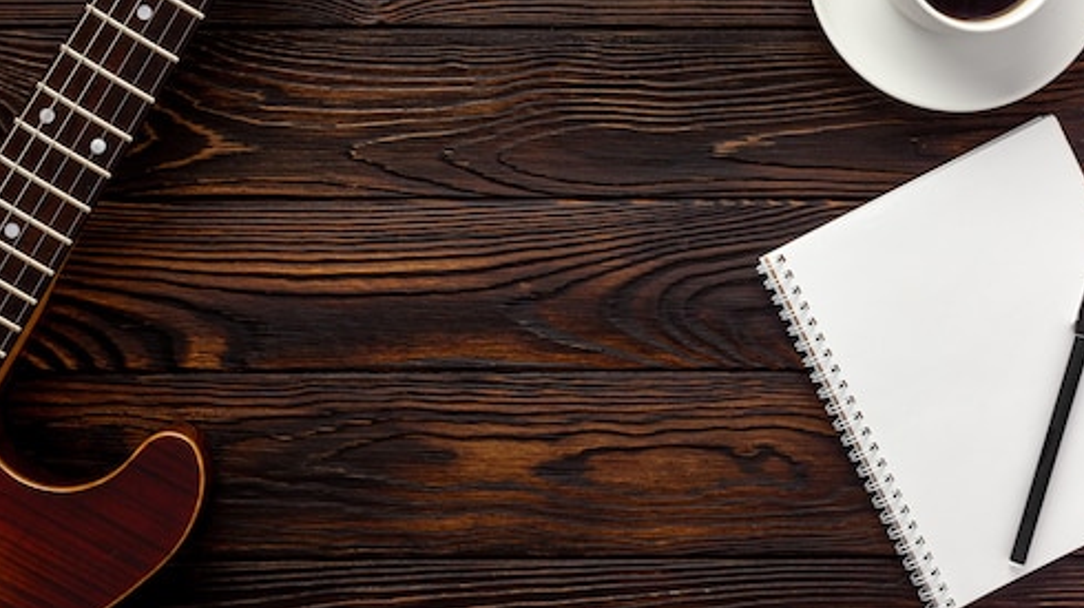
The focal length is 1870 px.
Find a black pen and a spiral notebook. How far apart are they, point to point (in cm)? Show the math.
Black pen: at (1060, 410), depth ≈ 89.7 cm
Spiral notebook: at (985, 365), depth ≈ 90.4 cm
Gap in the image plane ≈ 4.0 cm
Depth gap = 90.4 - 89.7 = 0.7 cm
Total distance = sqrt(gap in the image plane^2 + depth gap^2) = sqrt(4.0^2 + 0.7^2) = 4.1 cm
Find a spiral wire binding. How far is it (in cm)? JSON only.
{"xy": [857, 436], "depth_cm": 90.7}
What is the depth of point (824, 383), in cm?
90.9
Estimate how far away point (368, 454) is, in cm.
91.2
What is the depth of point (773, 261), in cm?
90.9
